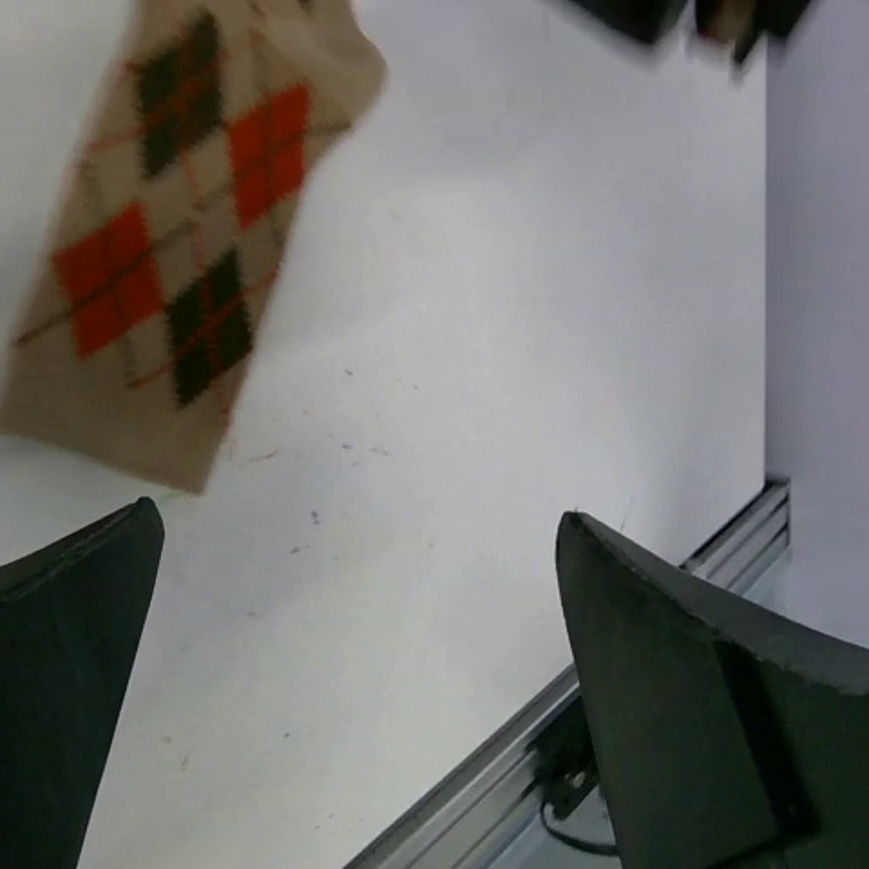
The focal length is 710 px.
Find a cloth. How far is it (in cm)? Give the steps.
Position in the image: (229, 95)
Edges: (71, 174), (281, 258)
Apparent size = √((281 - 71)² + (258 - 174)²) = 226 px
Actual size ≈ 7.4 cm
Distance = focal length · actual size / apparent size = 710 · 7.4 / 226 = 23.2 cm
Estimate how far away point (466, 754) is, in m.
0.398
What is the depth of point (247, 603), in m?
0.286
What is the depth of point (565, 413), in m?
0.411
